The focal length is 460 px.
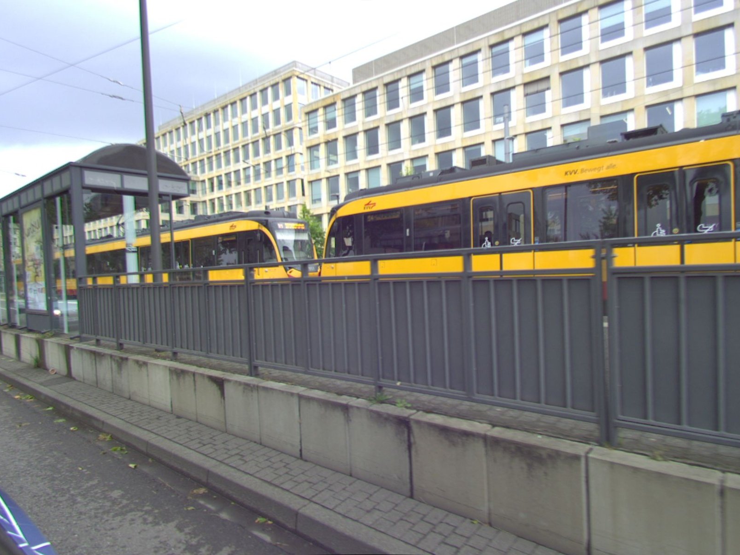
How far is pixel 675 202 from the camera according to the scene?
27.9ft

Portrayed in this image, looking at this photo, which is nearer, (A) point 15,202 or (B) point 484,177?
(A) point 15,202

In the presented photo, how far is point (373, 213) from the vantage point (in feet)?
43.3

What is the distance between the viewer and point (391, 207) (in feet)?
42.0

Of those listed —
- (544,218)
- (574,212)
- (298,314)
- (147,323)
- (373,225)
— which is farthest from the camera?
(373,225)

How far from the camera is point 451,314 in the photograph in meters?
2.69

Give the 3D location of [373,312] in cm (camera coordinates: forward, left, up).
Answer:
(306, -2, -23)

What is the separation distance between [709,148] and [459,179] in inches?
198

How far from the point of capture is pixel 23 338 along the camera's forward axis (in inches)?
314

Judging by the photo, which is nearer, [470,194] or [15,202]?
[15,202]

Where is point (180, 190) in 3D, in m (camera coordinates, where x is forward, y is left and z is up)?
(7.88, 3.24, 1.45)

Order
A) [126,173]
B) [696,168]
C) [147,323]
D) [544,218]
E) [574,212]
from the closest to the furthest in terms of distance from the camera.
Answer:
[147,323], [126,173], [696,168], [544,218], [574,212]

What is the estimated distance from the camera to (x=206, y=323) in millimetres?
4419

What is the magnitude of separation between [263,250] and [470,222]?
8.52 metres

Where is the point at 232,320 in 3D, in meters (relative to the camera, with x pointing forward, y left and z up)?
(4.18, 1.24, -0.38)

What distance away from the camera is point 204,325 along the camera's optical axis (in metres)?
4.40

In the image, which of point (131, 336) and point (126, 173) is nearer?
point (131, 336)

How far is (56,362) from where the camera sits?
6.89 metres

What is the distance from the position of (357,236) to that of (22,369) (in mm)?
8505

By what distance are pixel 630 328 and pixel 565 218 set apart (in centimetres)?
1043

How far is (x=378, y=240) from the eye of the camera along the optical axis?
1405 centimetres

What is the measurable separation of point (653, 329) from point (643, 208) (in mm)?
8042

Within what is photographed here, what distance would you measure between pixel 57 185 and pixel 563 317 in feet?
24.7
